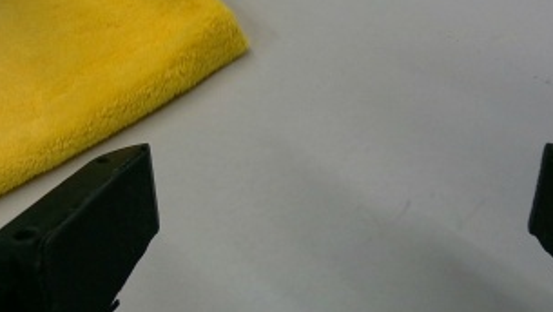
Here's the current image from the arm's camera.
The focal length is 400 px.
Q1. Give the pixel coordinates of the cloth. (Use "none" if it's out of view.)
A1. (58, 68)

